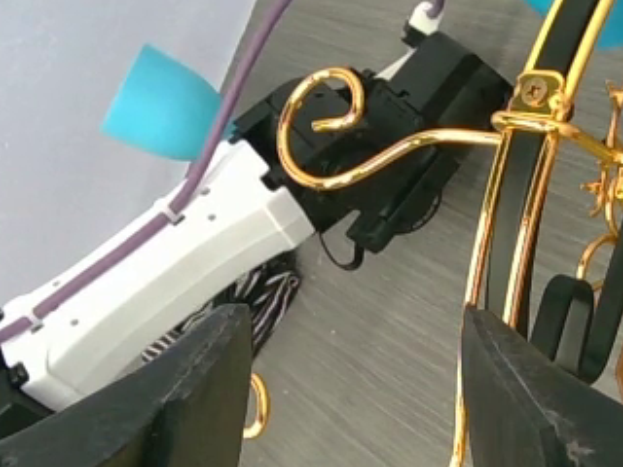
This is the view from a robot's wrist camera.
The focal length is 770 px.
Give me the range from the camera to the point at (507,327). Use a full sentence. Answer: The point at (507,327) is at a depth of 123 mm.
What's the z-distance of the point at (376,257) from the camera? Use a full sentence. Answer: The distance between the lens and the point at (376,257) is 629 mm.
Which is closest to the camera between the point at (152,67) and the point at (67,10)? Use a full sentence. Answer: Between the point at (152,67) and the point at (67,10), the lens is nearest to the point at (152,67).
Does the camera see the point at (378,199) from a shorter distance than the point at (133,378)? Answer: No
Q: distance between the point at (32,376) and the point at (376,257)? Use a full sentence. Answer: The estimated distance from the point at (376,257) to the point at (32,376) is 297 mm.
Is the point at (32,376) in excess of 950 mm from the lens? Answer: No
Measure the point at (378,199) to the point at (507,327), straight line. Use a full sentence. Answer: The point at (378,199) and the point at (507,327) sit about 350 mm from each other.
